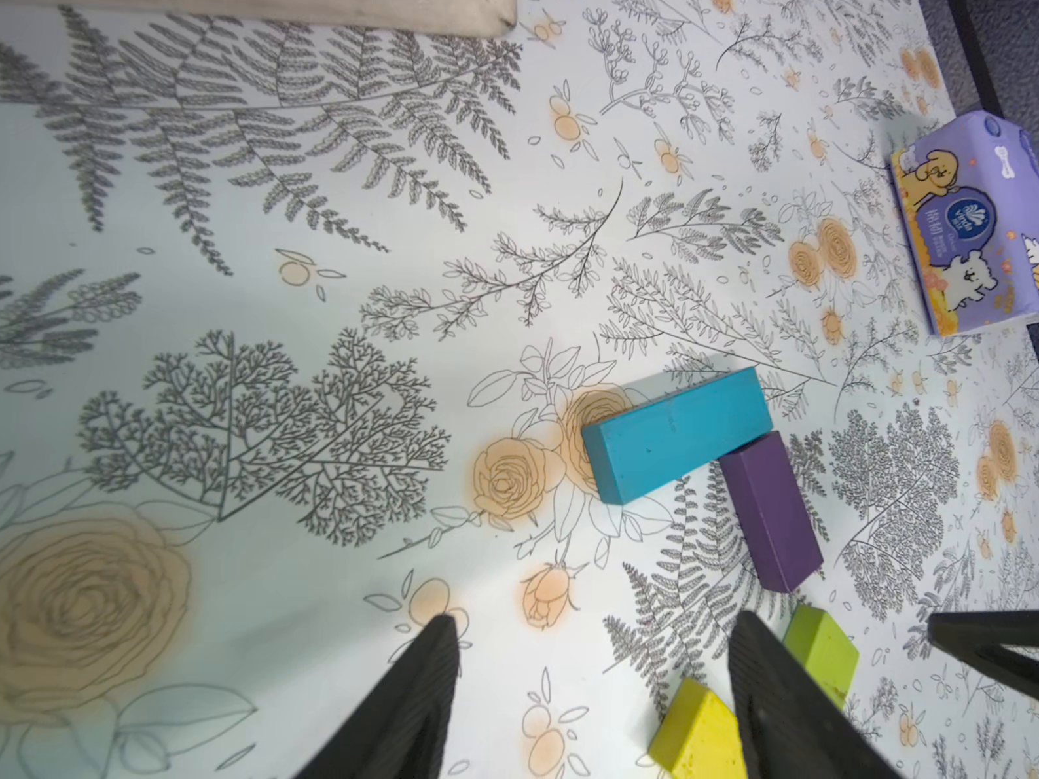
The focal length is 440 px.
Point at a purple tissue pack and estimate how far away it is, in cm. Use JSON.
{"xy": [980, 218], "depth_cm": 29.3}
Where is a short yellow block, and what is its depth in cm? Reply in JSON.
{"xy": [696, 747], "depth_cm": 15.4}
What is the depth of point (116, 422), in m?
0.11
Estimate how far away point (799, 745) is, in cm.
6.6
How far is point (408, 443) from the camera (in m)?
0.14
